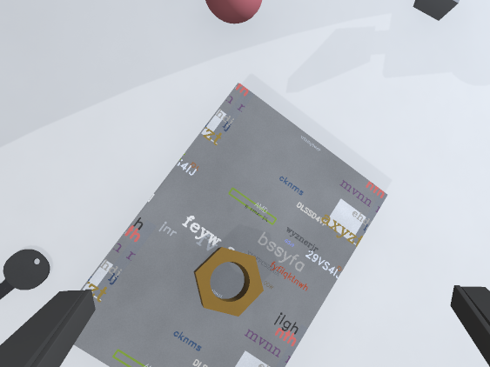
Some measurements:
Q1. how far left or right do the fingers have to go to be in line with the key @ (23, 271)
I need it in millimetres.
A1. left 158

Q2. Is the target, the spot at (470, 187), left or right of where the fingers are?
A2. right

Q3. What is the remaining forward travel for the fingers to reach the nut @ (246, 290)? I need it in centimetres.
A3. 11.7

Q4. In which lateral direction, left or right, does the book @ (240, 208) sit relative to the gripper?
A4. left

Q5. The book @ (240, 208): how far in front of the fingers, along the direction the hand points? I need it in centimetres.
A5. 16.0

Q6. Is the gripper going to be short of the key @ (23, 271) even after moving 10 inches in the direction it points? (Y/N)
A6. N

